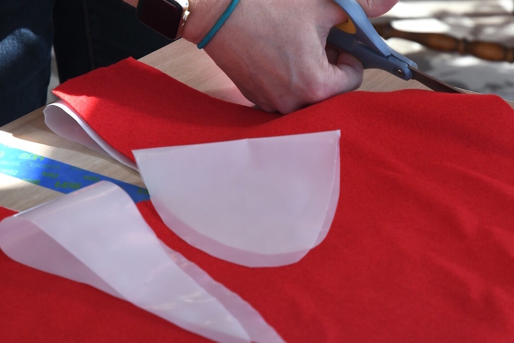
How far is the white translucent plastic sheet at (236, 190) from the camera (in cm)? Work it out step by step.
Edge pixels: (149, 198), (340, 180)
True size ≈ 13.2 cm
Apparent size = √((340 − 149)² + (198 − 180)²) = 192 px
Focal length ≈ 2170 px
Depth = focal length × true size ÷ apparent size = 2170 × 13.2 ÷ 192 = 149.2 cm
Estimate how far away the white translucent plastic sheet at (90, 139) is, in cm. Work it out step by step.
Edge pixels: (55, 101), (136, 171)
True size ≈ 7.8 cm
Apparent size = √((136 − 55)² + (171 − 101)²) = 107 px
Depth = focal length × true size ÷ apparent size = 2170 × 7.8 ÷ 107 = 158.2 cm
